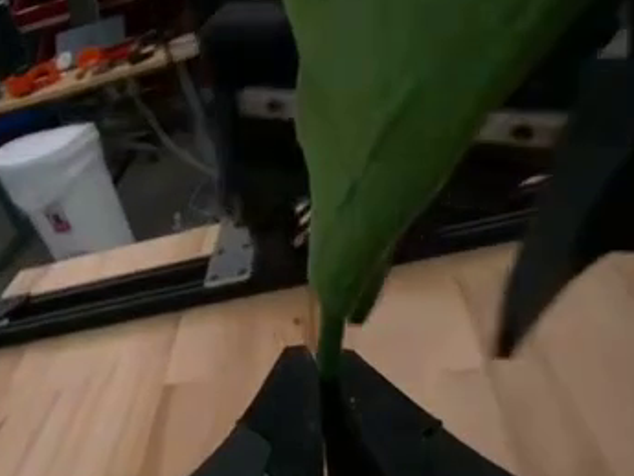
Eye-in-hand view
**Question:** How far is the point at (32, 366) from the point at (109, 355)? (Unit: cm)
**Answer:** ~9.0 cm.

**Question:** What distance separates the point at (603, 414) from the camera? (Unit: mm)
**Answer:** ~397 mm.

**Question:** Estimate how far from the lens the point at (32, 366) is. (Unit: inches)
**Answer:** ~23.6 in.

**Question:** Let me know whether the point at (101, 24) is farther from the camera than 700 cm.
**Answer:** No.

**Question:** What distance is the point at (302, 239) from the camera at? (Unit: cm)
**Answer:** ~61.8 cm.

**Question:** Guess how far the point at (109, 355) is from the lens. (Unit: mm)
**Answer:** ~587 mm.

